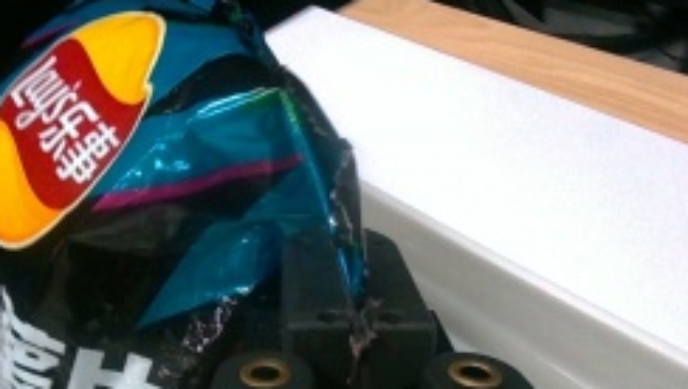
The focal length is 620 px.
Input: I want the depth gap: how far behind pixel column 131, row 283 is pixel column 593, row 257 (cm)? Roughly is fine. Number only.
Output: 17
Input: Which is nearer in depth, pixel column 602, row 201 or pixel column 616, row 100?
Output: pixel column 602, row 201
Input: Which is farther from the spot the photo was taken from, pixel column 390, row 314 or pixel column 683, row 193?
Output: pixel column 683, row 193
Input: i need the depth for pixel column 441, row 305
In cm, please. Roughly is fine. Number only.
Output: 26
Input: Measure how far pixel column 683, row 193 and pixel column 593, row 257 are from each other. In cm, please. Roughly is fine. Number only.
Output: 6
